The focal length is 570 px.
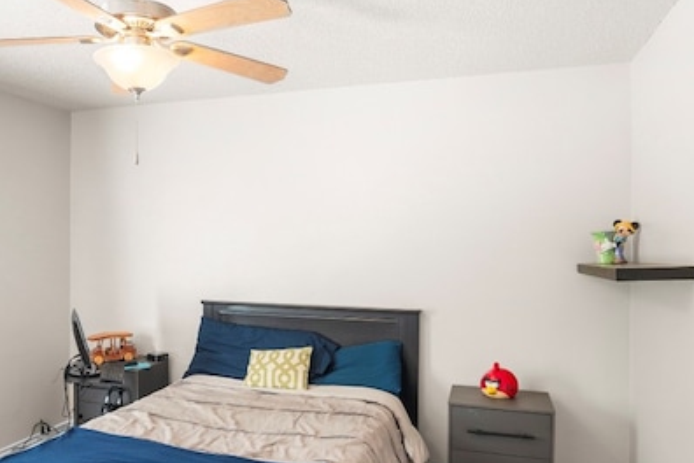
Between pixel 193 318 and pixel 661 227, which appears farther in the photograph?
pixel 193 318

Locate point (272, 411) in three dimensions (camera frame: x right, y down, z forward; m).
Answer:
(-0.39, 0.94, 2.87)

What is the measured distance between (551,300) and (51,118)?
3.60 metres

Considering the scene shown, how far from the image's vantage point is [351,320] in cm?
359

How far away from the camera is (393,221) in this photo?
3.59m

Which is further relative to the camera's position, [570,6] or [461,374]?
[461,374]

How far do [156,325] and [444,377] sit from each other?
2039 mm

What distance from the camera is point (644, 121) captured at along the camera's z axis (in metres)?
3.04

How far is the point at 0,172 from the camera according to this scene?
3.53 m

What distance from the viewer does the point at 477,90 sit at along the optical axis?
350 centimetres

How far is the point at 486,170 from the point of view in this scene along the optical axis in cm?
347

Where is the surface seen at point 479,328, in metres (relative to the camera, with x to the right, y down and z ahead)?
(0.77, 0.58, 3.43)

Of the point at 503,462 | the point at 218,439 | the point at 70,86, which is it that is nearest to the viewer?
the point at 218,439

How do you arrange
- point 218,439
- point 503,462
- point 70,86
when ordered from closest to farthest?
point 218,439
point 503,462
point 70,86

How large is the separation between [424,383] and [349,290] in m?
0.73

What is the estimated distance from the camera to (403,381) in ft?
11.3

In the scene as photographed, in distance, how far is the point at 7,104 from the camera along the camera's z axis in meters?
3.62

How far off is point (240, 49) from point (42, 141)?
1.96 m

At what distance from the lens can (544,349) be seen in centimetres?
336

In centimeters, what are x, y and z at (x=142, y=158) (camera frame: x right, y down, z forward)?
(-150, -53, 405)

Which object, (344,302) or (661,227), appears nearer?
(661,227)

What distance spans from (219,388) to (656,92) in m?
2.69

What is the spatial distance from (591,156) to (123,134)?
3095 mm
